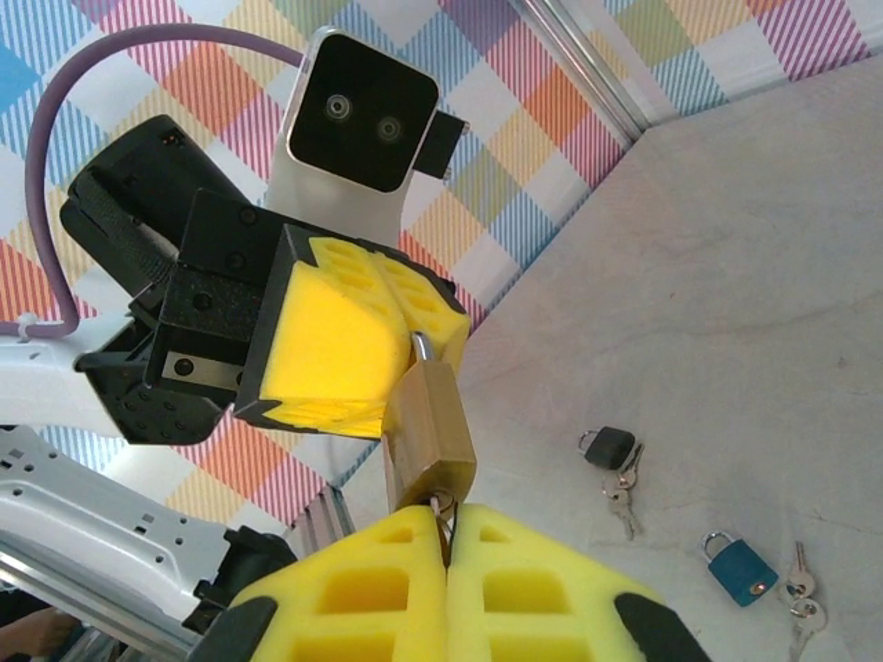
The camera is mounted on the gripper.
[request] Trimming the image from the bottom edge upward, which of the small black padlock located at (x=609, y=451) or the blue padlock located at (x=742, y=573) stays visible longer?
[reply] The small black padlock
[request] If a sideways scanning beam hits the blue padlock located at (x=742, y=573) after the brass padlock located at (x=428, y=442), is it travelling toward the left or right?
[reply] Right
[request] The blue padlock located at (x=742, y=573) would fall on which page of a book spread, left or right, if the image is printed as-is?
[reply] Right
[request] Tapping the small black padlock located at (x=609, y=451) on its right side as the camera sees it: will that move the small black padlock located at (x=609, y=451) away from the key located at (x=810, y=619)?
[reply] Yes
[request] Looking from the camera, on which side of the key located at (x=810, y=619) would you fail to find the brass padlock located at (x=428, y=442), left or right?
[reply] Right
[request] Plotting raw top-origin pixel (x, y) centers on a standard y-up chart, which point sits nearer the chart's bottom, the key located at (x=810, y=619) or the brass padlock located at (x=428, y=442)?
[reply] The brass padlock
